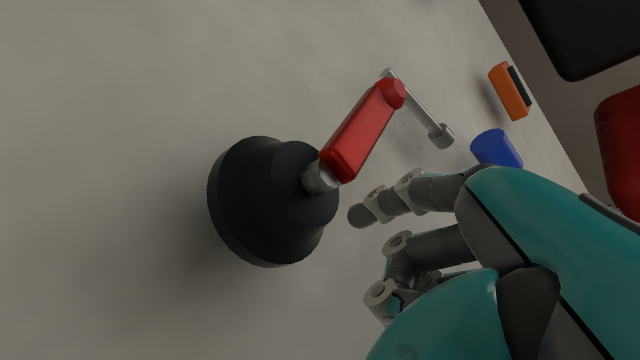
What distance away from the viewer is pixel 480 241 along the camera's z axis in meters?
0.067

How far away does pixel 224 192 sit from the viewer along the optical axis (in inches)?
7.11

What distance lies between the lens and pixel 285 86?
0.991 feet

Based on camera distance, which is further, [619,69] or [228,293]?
[619,69]

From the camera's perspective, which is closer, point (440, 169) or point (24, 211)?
point (24, 211)

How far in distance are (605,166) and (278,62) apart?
4.297 feet

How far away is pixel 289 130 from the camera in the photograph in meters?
0.289

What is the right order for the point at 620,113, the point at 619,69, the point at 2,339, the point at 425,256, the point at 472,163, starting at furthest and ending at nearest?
the point at 619,69
the point at 620,113
the point at 472,163
the point at 2,339
the point at 425,256

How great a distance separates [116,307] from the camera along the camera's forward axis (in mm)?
172

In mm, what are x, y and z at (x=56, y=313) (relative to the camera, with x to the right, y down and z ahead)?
(-105, 53, 157)

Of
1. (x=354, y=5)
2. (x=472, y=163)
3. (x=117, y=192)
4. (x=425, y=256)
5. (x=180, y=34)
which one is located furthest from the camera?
(x=472, y=163)

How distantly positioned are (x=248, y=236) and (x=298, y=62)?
190 mm

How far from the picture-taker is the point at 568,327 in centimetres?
4.5

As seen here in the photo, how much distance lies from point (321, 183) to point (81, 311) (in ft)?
0.373

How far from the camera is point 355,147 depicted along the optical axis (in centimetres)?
18.4

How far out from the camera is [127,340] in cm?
17.1

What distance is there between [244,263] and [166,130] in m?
0.087

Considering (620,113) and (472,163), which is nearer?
(472,163)

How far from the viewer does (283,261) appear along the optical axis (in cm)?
19.2

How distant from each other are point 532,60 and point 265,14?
2418 millimetres

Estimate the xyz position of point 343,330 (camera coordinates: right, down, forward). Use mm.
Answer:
(16, 100, 261)

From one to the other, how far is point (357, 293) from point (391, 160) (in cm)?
14.3

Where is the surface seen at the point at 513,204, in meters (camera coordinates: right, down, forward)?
(0.033, 0.004, 0.067)
